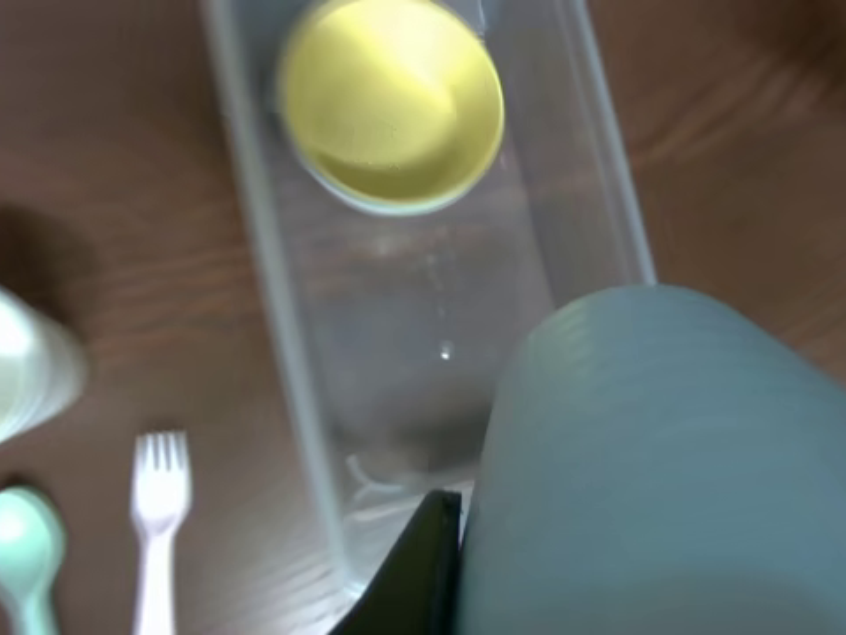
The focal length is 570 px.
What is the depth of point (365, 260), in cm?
35.2
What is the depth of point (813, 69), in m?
0.457
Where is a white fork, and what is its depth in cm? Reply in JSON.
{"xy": [161, 484], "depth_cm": 31.0}
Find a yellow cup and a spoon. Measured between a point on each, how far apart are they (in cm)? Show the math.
Yellow cup: at (392, 94), depth ≈ 32.1 cm
Spoon: at (16, 526), depth ≈ 28.5 cm
Difference in the image plane ≈ 29.6 cm
Depth difference = 32.1 - 28.5 = 3.6 cm
Straight-line distance = √(difference in the image plane² + depth difference²) = √(29.6² + 3.6²) = 29.8 cm
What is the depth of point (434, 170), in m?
0.316
